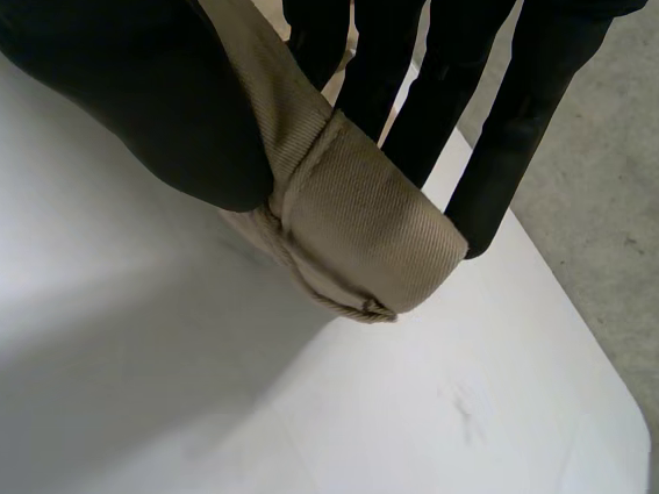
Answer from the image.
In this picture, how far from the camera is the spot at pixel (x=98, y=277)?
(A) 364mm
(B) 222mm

B

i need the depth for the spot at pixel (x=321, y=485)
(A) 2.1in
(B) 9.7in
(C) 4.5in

B

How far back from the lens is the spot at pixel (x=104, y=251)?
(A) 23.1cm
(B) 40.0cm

A

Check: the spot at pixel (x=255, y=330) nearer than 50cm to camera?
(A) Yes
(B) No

A

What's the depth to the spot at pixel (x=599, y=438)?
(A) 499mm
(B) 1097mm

A

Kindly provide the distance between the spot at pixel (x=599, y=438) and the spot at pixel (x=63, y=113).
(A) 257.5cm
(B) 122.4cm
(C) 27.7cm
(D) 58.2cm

D

